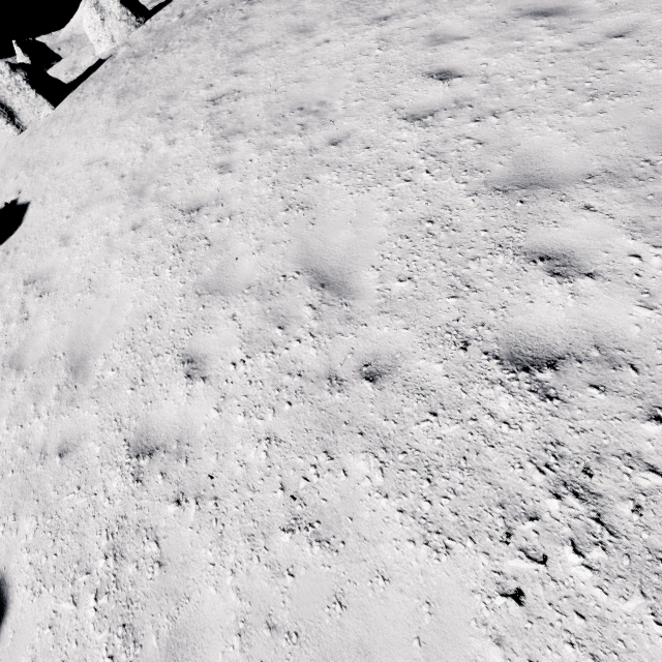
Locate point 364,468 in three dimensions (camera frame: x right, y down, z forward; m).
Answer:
(0.29, 1.19, 2.87)

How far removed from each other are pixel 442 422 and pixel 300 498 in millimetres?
1413

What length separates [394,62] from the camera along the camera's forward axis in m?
6.14

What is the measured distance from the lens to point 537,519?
2.32 metres

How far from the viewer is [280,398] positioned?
349 centimetres

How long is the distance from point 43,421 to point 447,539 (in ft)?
17.9

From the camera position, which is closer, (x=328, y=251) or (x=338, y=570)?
(x=338, y=570)

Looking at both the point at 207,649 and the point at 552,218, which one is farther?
the point at 552,218

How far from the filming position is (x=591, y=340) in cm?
275

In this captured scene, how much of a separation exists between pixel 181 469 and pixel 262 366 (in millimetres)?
1356

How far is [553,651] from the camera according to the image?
1998 mm

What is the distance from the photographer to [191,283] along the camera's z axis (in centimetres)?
497

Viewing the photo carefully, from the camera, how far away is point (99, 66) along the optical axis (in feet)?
50.0

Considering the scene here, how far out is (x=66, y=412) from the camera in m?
4.64

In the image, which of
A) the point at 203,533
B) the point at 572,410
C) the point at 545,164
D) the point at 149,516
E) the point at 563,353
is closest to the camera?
the point at 572,410

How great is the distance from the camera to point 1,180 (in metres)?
12.0

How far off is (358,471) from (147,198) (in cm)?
698

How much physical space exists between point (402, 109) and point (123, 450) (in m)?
6.30

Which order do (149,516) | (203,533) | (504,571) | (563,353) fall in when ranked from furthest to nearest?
(149,516) → (203,533) → (563,353) → (504,571)

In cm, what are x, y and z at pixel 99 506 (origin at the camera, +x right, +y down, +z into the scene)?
(-257, 195, 368)

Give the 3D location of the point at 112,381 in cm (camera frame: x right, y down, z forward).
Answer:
(-304, 70, 459)

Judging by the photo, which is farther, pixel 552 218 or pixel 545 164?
pixel 545 164

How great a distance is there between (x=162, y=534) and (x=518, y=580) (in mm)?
3099
